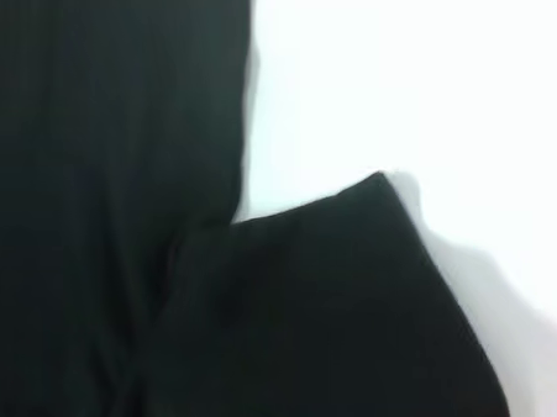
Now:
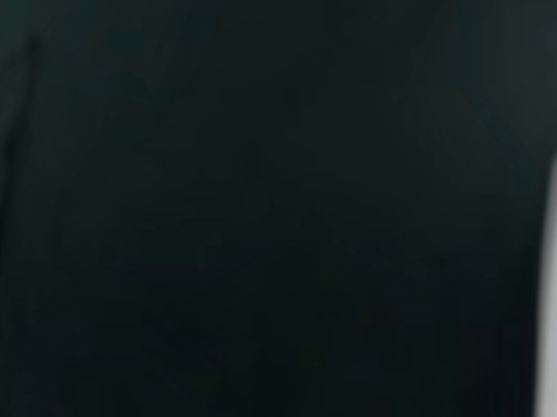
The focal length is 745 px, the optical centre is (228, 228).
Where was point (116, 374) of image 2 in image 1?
out of view
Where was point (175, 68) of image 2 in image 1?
out of view
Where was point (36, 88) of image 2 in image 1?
out of view
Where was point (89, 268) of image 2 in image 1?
out of view
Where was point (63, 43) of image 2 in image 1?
out of view
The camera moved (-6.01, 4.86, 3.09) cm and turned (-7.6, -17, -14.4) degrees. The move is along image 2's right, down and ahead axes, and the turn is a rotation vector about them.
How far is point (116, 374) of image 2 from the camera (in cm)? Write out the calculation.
In image 1: out of view, so can't triangulate
Depth by eye: about 32.8 cm
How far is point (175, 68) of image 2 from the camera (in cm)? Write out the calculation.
In image 1: out of view, so can't triangulate
Depth by eye: about 38.9 cm
